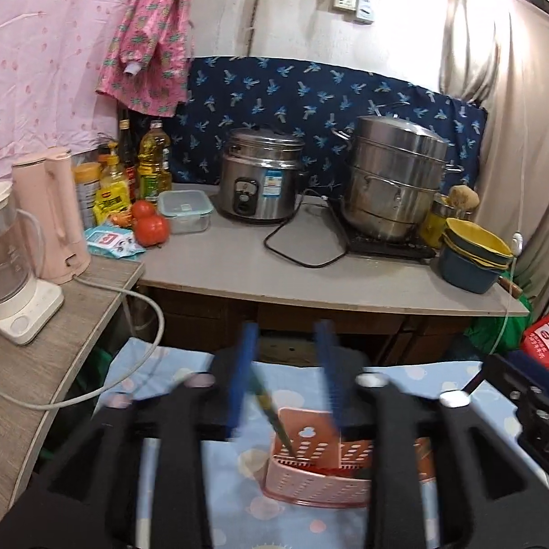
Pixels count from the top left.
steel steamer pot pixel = column 393, row 179
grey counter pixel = column 330, row 278
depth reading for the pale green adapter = pale green adapter not visible
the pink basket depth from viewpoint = 17.3 cm
